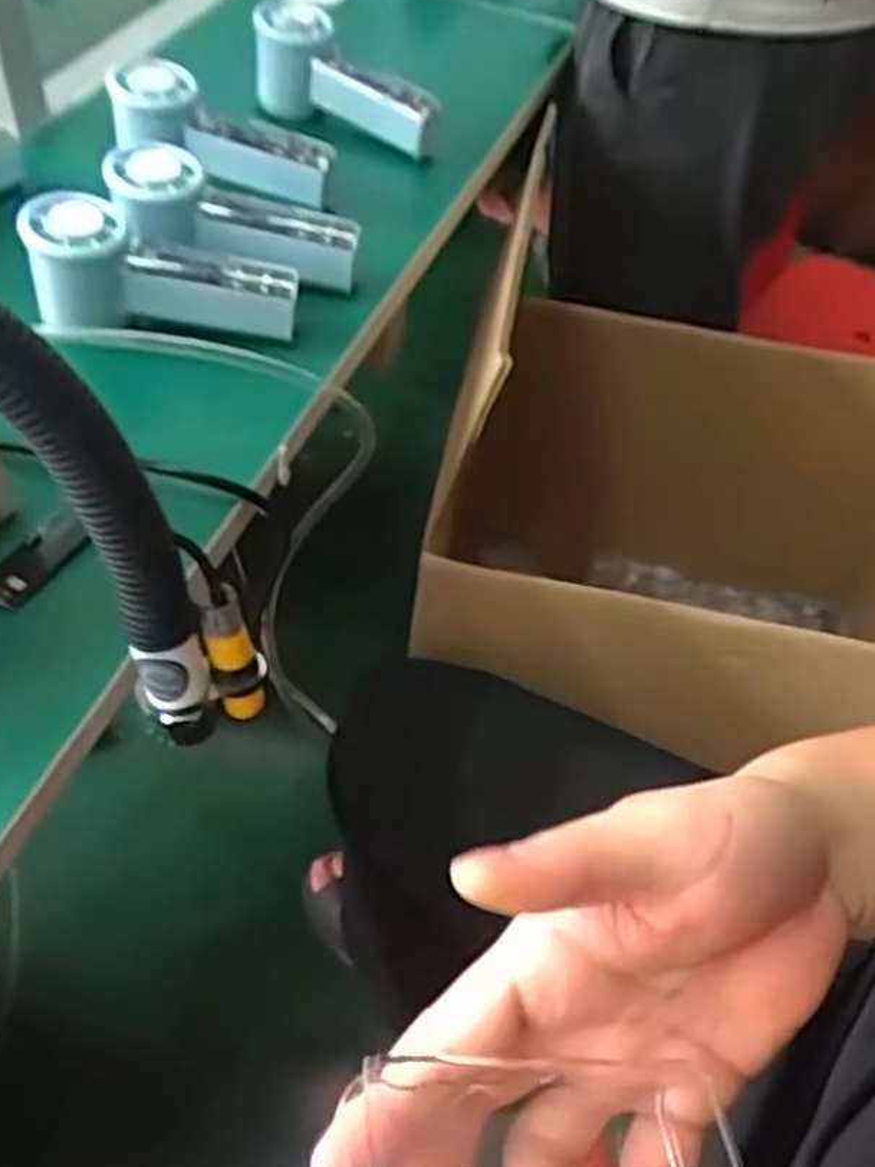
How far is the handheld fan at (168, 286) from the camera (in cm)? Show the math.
Edges: (29, 266), (298, 279)
Actual size ~ 15.3 cm
Apparent size = sqrt((298 - 29)**2 + (279 - 266)**2) = 269 px
Focal length ~ 960 px
Distance = focal length * actual size / apparent size = 960 * 15.3 / 269 = 54.6 cm
